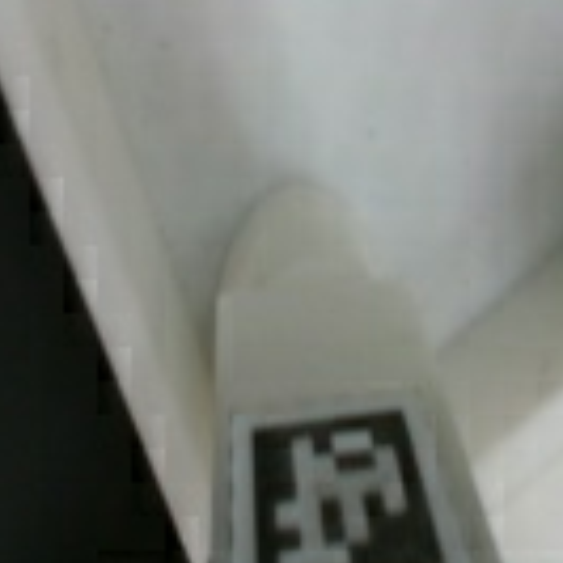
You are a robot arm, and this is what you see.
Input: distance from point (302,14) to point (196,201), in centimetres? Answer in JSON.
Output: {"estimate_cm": 2.9}
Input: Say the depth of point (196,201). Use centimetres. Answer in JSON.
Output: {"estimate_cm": 13.2}
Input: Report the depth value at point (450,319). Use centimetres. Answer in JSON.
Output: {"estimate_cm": 14.1}
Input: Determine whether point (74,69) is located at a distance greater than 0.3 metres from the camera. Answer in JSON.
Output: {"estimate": false}
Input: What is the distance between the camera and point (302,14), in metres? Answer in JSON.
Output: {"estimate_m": 0.126}
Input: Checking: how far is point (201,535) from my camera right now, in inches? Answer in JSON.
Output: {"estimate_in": 4.6}
